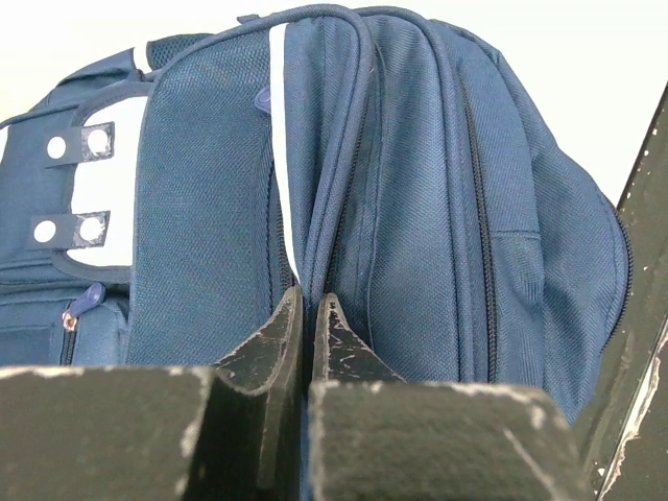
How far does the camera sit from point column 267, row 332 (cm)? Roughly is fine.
10
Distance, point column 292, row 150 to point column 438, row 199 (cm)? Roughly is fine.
6
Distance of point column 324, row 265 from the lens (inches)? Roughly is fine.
5
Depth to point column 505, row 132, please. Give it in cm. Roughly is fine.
16
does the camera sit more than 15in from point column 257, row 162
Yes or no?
No
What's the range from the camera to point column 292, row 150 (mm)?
151
